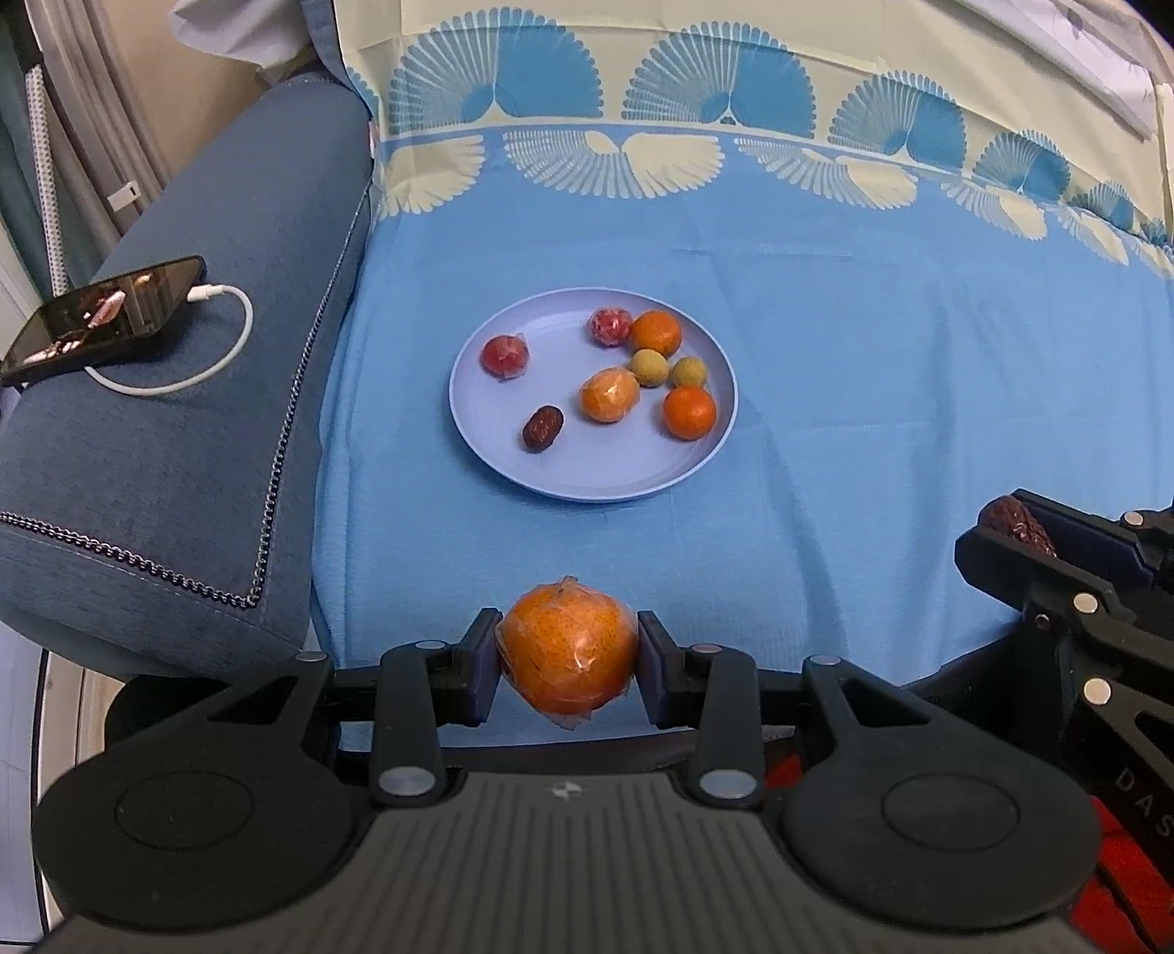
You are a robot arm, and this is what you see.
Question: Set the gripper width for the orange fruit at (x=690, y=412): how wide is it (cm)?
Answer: About 3.6 cm across.

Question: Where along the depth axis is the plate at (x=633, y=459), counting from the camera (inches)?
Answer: The depth is 14.1 in.

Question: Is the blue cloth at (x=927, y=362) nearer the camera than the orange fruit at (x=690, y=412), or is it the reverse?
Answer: The orange fruit, I think.

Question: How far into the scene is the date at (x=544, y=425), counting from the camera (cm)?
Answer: 35.4 cm from the camera.

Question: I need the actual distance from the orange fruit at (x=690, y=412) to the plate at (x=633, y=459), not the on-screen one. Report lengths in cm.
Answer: 4.9 cm

